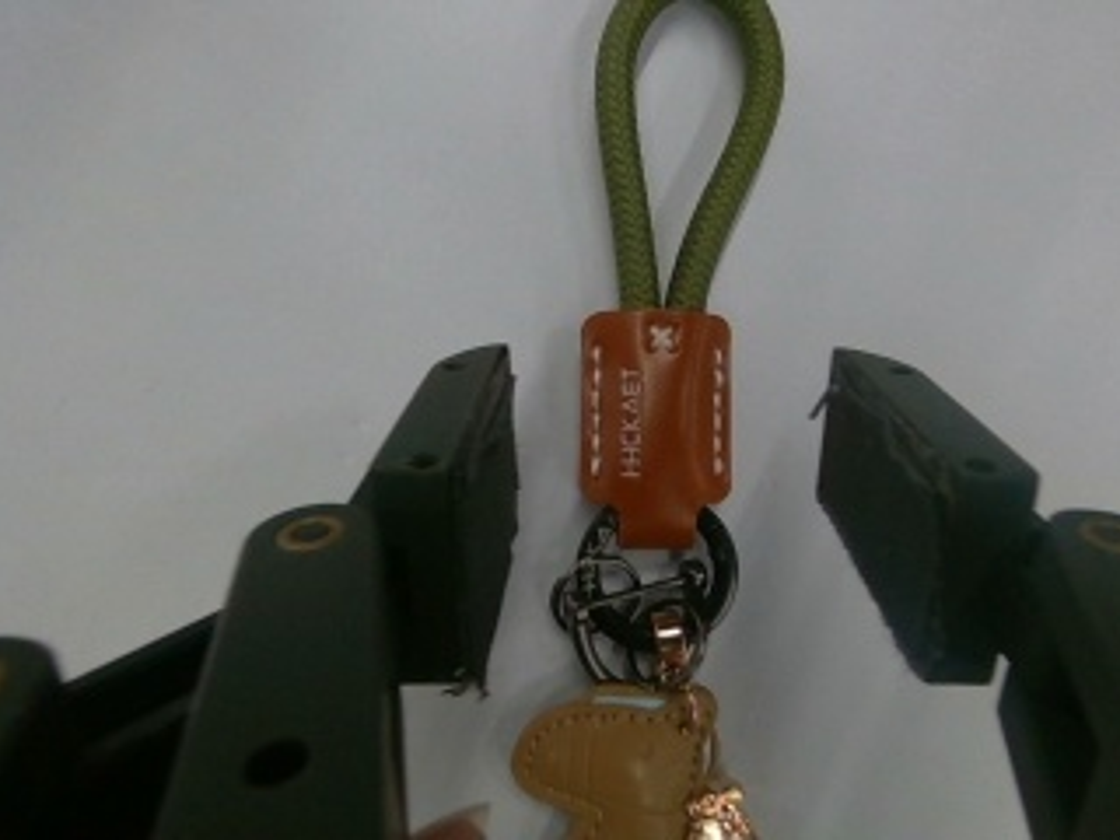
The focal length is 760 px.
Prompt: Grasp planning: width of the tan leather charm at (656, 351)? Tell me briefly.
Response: The real width of the tan leather charm at (656, 351) is roughly 1.0 in.

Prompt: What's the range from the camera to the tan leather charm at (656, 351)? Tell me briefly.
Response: The estimated depth of the tan leather charm at (656, 351) from the camera is 5.0 in.

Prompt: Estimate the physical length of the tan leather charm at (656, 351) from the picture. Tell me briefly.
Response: Measured end to end, the tan leather charm at (656, 351) is approximately 1.6 in.

